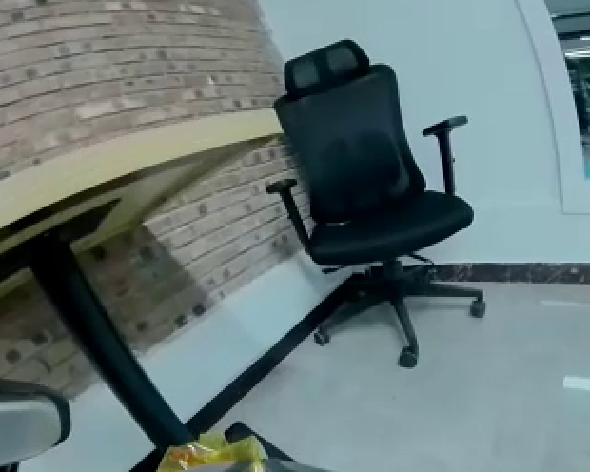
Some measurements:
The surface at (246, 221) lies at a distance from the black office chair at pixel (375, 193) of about 0.55 metres.
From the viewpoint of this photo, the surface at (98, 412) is 0.58 metres away.
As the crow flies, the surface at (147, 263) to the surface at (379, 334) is 0.89 metres.
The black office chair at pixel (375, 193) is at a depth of 1.24 metres.
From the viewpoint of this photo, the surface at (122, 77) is 0.84 metres away.
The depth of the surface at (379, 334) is 1.07 metres.
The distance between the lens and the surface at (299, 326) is 1.20 metres.
